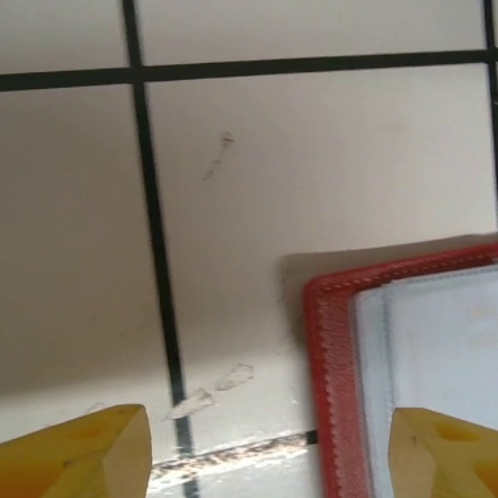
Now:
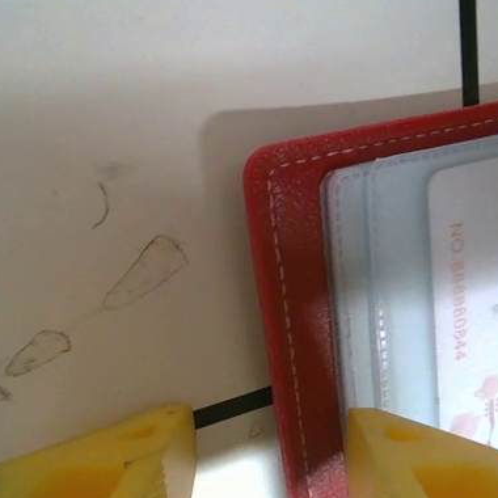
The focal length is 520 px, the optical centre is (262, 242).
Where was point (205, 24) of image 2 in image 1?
[345, 192]
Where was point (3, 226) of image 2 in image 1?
[228, 298]
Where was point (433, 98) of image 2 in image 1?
[479, 236]
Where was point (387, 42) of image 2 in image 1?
[449, 202]
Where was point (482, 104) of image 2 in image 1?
out of view
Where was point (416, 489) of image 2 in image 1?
on the gripper
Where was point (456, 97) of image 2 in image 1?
[494, 235]
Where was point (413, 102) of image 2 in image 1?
[466, 238]
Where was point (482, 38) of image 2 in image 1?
out of view
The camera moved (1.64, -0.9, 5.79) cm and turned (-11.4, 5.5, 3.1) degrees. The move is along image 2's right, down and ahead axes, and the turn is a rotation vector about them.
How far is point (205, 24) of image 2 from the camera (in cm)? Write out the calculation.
In image 1: (345, 192)
Lens distortion: small
Without the rotation = (345, 192) rotated by (11.4, -5.5, -3.1) degrees = (291, 82)
Parallax in x = 291 - 205 = 86 px
Pixels from centre = 291 - 262 = 29 px
Depth = (focal length × move right - pixels from centre × move ahead) / parallax = (520 × 1.64 - 29 × 5.79) / 86 = (852.8 - 167.91) / 86 = 684.89 / 86 = 8.0 cm
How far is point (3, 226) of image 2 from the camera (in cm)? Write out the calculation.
In image 1: (228, 298)
Lens distortion: small
Without the rotation = (228, 298) rotated by (11.4, -5.5, -3.1) degrees = (178, 197)
Parallax in x = 178 - 3 = 175 px
Pixels from centre = 178 - 262 = -84 px
Depth = (focal length × move right - pixels from centre × move ahead) / parallax = (520 × 1.64 - (-84) × 5.79) / 175 = (852.8 - (-486.36)) / 175 = 1339.16 / 175 = 7.7 cm
